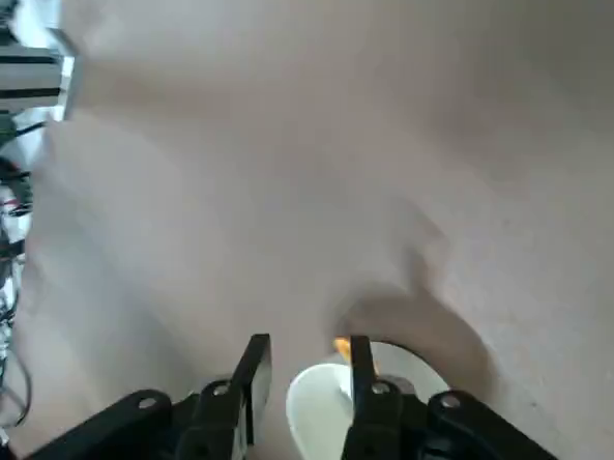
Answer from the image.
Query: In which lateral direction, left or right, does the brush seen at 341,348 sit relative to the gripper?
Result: Right
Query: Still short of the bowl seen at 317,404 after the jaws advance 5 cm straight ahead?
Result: Yes
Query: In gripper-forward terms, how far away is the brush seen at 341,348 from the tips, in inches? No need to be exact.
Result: 3 in
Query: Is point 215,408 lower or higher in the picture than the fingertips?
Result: Lower
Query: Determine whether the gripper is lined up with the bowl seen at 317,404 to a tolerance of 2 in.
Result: No
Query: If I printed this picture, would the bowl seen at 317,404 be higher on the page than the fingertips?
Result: No
